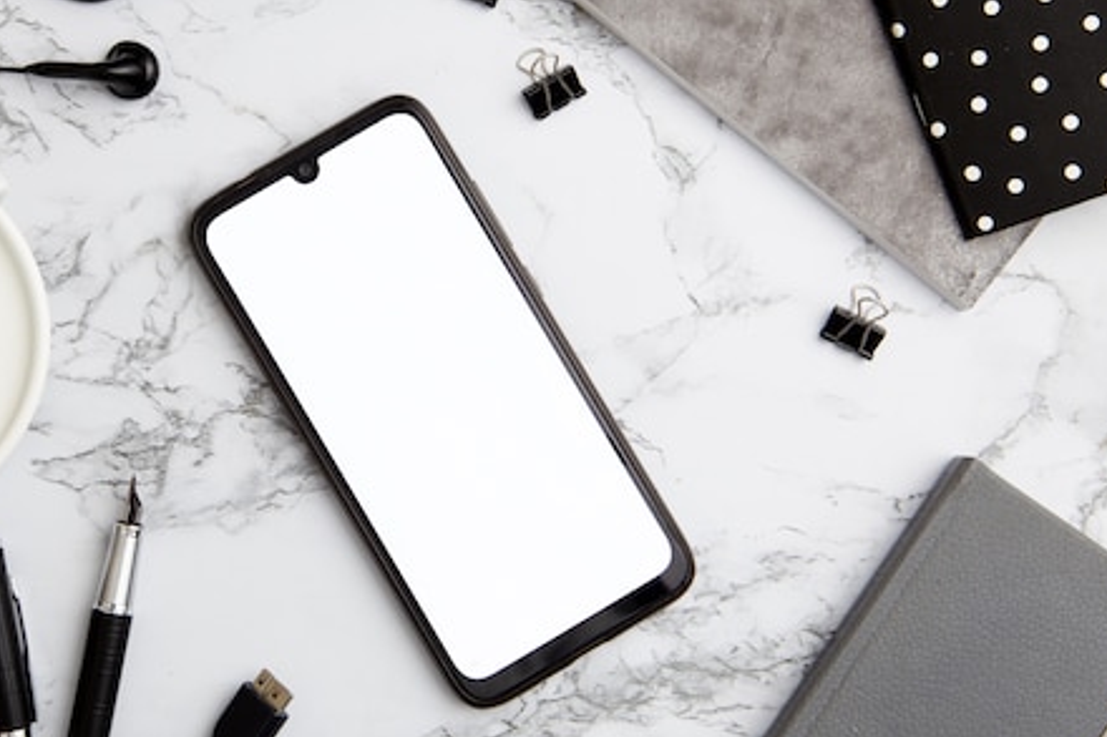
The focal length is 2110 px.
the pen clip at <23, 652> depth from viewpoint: 58.5 cm
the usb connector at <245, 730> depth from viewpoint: 58.4 cm
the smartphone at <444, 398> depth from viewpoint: 59.3 cm
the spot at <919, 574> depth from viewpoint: 59.7 cm
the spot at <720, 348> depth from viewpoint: 60.6 cm
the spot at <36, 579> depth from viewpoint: 58.9 cm
